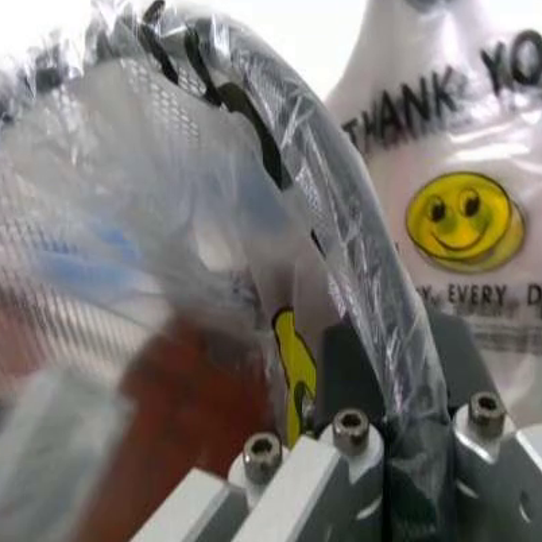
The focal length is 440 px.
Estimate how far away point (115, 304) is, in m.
0.19
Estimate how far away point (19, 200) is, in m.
0.16
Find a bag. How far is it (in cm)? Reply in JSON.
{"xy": [517, 115], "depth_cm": 33.9}
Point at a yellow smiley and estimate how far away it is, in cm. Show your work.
Location: (465, 224)
Edge pixels: (425, 255), (504, 192)
Apparent size = √((504 - 425)² + (255 - 192)²) = 101 px
True size ≈ 9.0 cm
Distance = focal length · true size / apparent size = 440 · 9.0 / 101 = 39.2 cm
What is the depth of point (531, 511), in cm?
7.9
